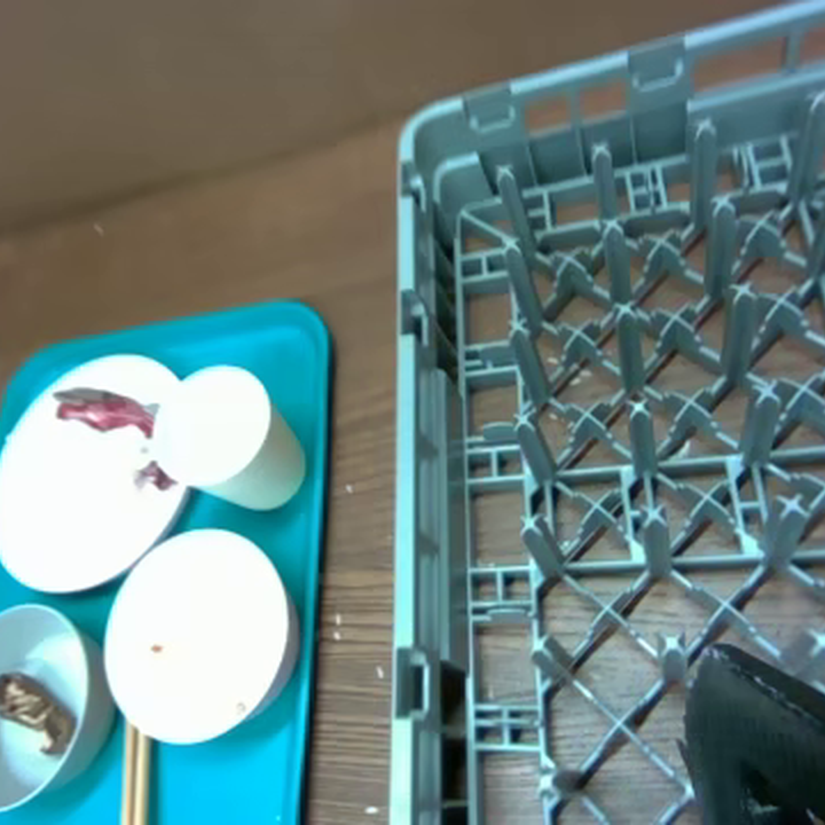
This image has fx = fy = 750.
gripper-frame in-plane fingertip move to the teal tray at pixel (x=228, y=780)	Left: 6 centimeters, down: 30 centimeters
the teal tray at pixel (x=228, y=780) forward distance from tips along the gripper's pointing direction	23 centimeters
